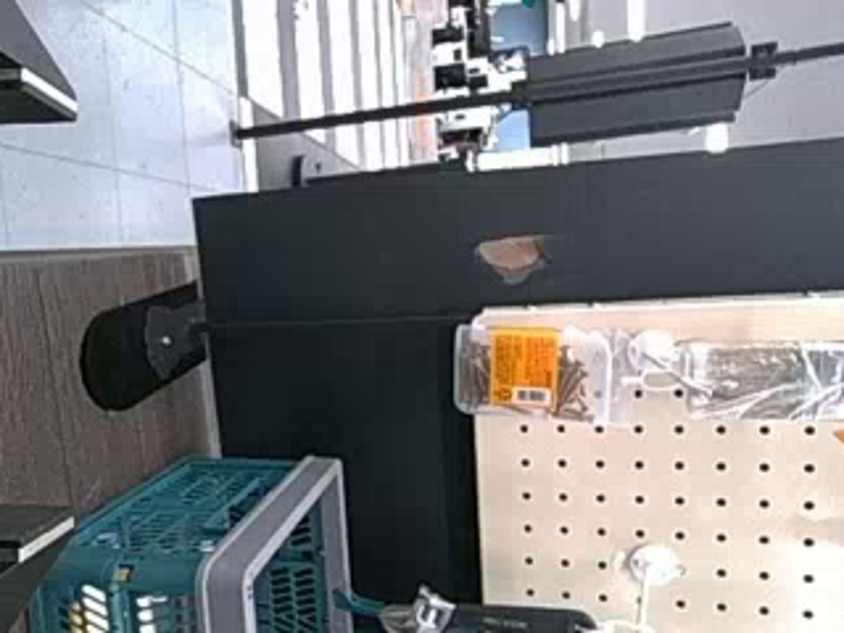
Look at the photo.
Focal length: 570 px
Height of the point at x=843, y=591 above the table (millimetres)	539
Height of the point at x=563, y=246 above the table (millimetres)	364
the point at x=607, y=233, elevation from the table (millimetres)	401
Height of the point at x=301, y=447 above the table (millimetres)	107
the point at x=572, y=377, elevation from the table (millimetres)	343
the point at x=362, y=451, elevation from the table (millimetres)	169
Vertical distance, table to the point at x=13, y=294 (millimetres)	0
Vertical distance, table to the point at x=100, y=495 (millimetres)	0
